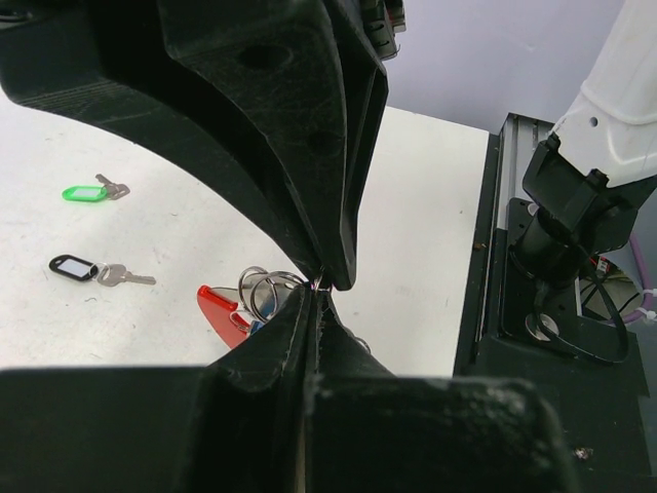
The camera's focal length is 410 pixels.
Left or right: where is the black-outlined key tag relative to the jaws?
left
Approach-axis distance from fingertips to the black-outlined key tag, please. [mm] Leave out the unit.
141
